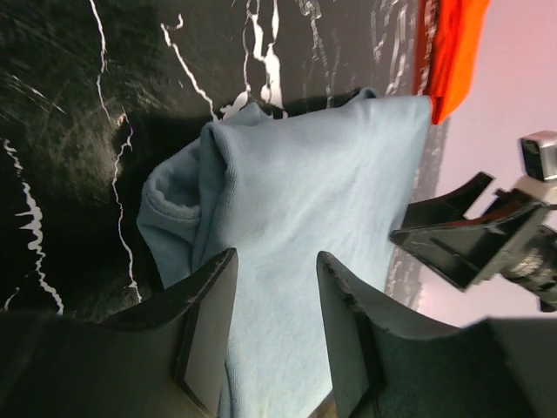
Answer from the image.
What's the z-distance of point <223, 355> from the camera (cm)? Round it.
It's roughly 11cm from the lens.
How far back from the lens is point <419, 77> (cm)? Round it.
About 40cm from the camera.
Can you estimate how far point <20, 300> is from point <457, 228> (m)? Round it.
0.31m
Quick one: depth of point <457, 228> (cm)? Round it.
I'd say 30cm.
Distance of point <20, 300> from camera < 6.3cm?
No.
